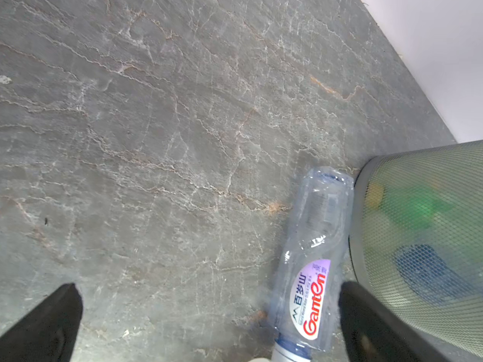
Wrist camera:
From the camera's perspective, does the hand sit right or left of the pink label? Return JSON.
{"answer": "left"}
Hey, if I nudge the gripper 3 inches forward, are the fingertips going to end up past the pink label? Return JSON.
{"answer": false}
